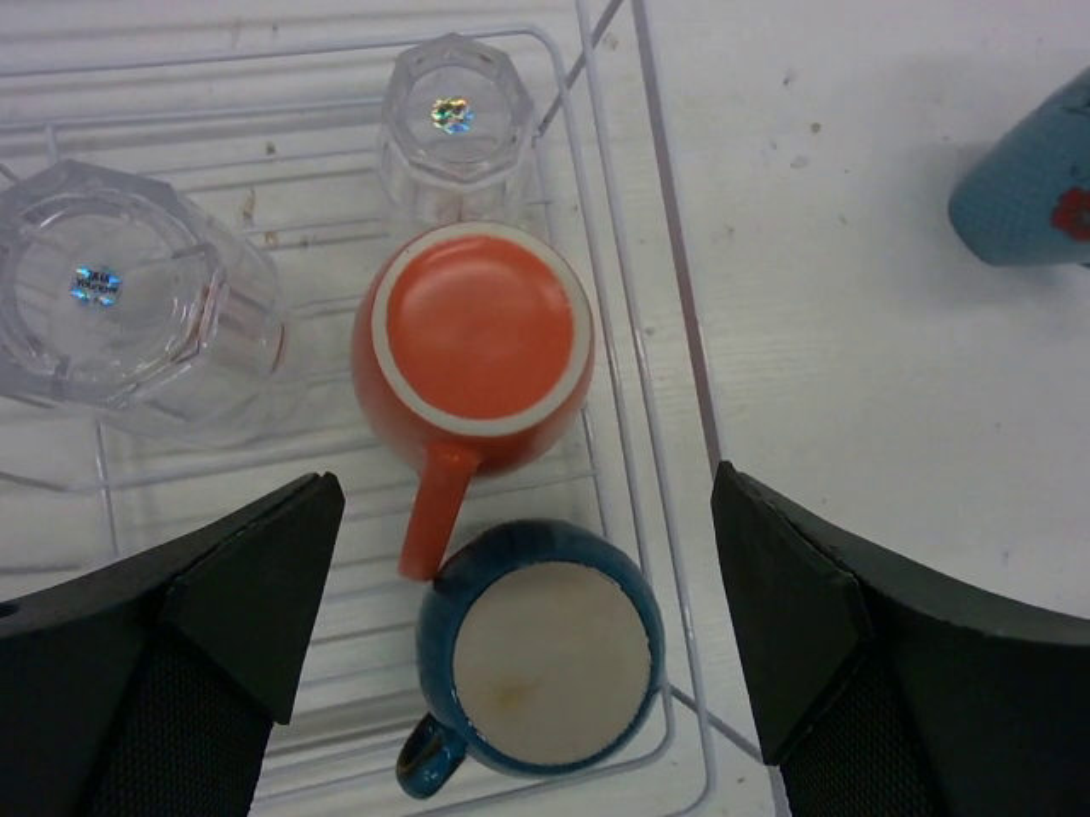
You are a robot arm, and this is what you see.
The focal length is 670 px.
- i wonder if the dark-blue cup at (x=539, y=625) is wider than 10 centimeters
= No
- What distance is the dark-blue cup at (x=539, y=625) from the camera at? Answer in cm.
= 20.8
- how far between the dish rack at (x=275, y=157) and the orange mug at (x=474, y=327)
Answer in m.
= 0.178
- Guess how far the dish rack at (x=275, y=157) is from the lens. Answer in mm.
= 287
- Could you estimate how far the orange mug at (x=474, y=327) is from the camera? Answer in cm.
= 17.2
